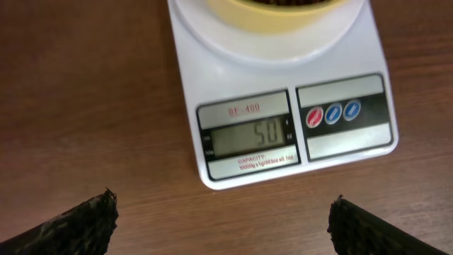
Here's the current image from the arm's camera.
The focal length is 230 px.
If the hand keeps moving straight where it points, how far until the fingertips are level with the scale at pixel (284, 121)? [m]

About 0.082 meters.

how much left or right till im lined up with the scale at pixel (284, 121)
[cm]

4.2 centimeters right.

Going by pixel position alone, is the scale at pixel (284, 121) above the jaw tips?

Yes.

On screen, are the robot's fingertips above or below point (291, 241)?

Above.

